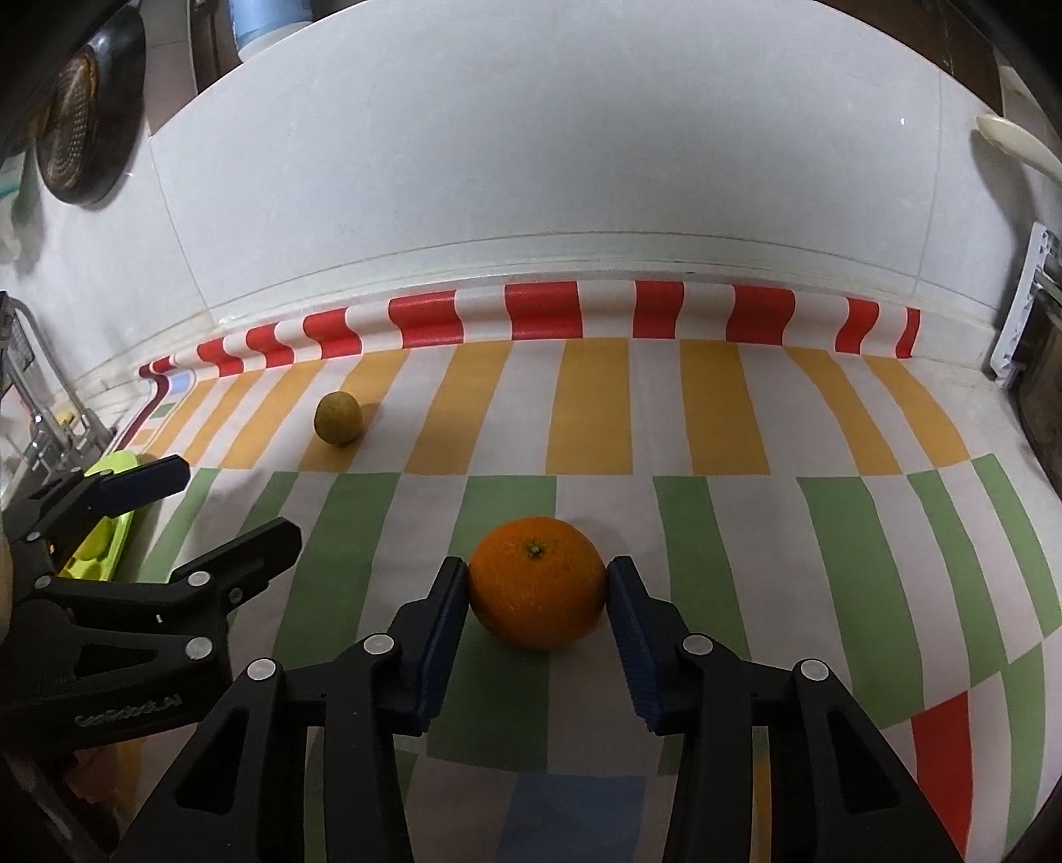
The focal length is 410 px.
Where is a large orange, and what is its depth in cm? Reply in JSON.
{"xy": [536, 576], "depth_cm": 10.3}
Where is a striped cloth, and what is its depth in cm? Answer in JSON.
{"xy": [798, 496], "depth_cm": 15.0}
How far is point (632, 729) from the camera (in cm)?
10.1
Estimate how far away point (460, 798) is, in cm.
8.9
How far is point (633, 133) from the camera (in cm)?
16.8
